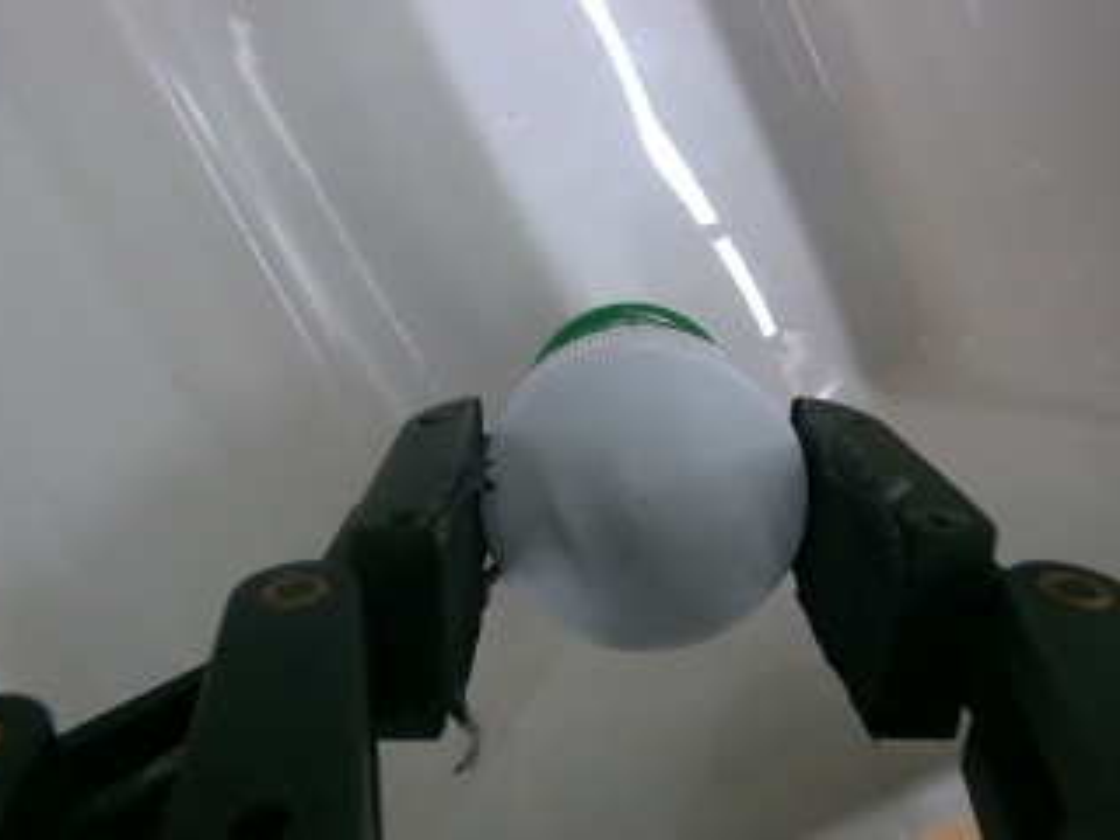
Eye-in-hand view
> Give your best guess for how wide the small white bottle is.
39 mm.
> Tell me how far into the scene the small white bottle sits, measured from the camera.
91 mm.
